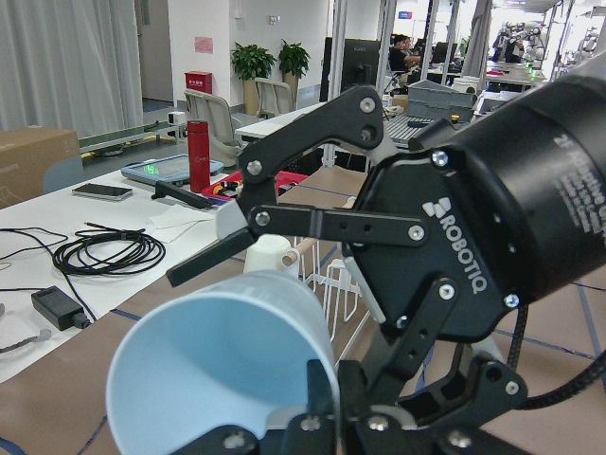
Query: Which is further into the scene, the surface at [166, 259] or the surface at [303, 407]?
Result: My answer is the surface at [166, 259].
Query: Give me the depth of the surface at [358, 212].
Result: I'd say 16.4 cm.
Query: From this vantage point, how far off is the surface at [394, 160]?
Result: 16.8 cm, roughly.
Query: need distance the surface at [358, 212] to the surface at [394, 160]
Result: That's roughly 2.5 cm.
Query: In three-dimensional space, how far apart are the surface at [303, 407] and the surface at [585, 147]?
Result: roughly 13.9 cm
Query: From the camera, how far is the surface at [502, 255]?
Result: Close to 16.6 cm.
